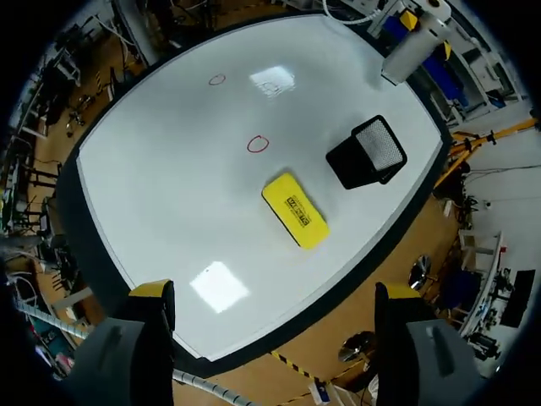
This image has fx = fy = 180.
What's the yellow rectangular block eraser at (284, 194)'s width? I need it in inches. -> Approximately 1.9 in.
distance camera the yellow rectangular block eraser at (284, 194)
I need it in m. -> It's about 0.249 m away.
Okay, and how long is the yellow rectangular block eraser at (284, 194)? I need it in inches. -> That's around 4.3 in.
